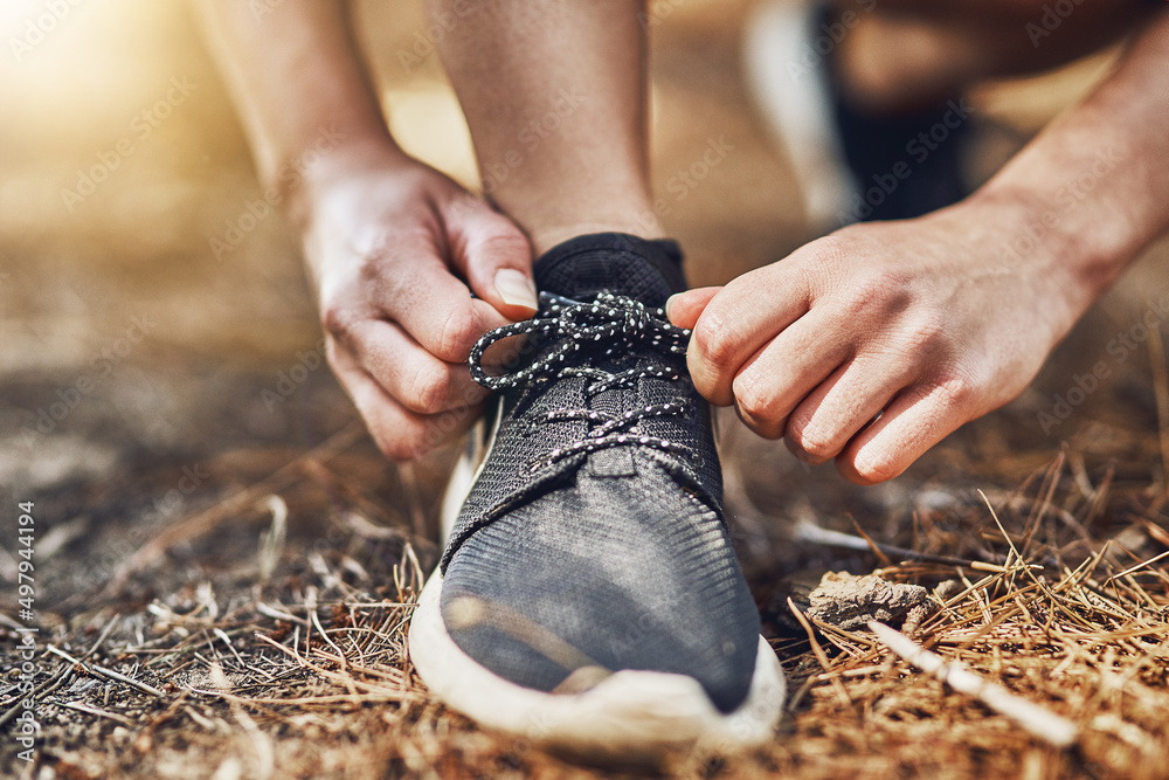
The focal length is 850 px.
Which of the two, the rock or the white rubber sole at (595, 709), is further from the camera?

the rock

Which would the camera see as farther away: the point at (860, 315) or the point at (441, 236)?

the point at (441, 236)

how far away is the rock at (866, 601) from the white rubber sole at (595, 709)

11 cm

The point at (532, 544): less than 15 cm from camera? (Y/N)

N

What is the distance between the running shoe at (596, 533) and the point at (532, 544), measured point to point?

2 cm

